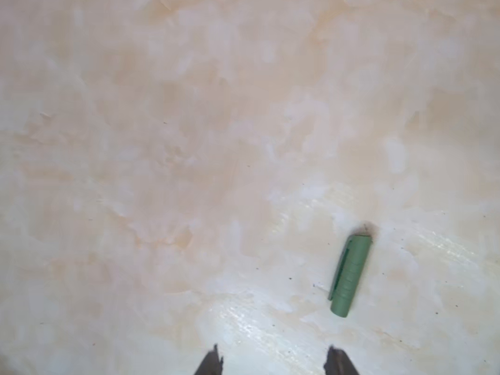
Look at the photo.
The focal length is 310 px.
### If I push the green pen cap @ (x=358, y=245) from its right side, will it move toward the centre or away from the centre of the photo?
Toward the centre.

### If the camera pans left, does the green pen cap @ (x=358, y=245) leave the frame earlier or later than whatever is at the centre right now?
Earlier.

